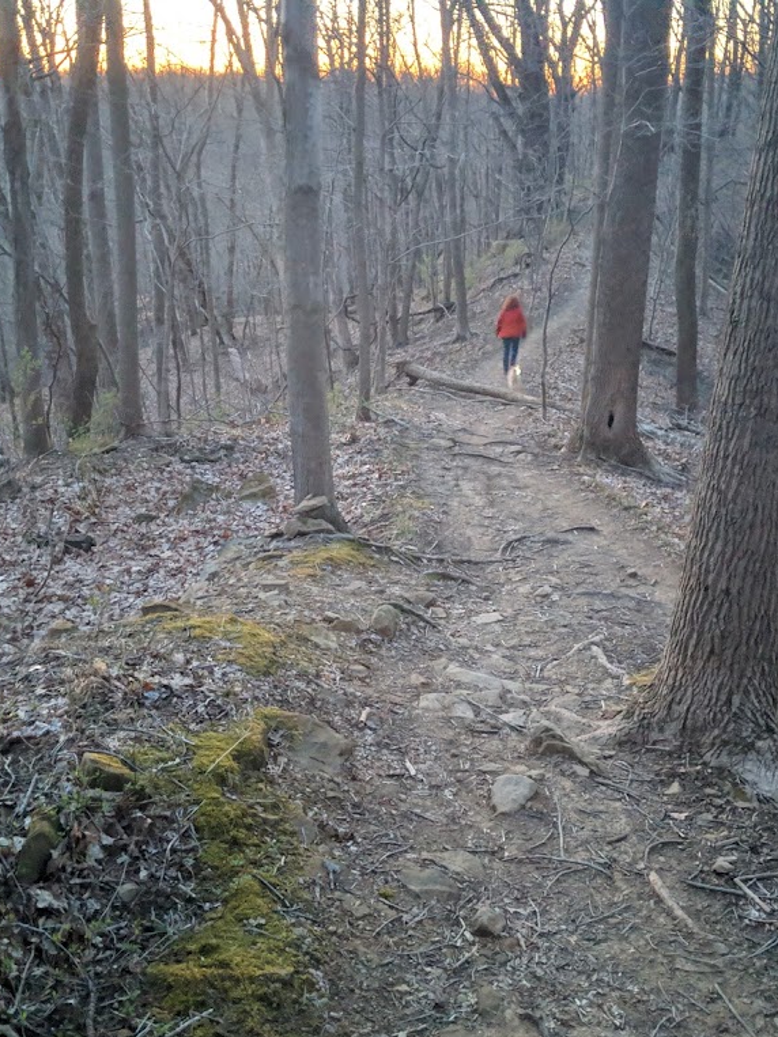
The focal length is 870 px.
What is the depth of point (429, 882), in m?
3.98
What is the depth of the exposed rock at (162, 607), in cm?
611.7
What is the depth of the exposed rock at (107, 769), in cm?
366.4
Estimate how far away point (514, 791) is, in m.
4.73
